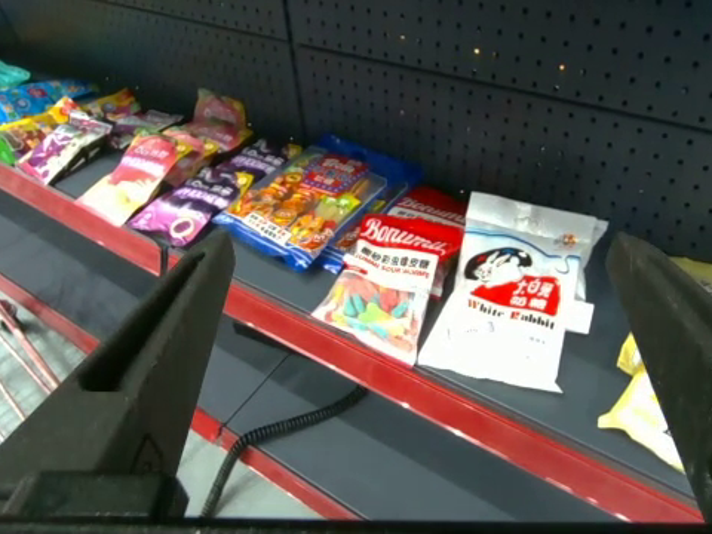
Tell me how far into the scene the shelf at pixel [353, 353] sits, measured from the camera.
50.0cm

Tell me how far into the scene the red candy bag at pixel [386, 270] sits, measured from the camera.
52.6cm

Tell me how far into the scene the white candy bag at pixel [516, 289] sits, measured from the camera.
47.9cm

Tell me how far into the scene point [531, 462] sits, measured from the camera.
43.5cm

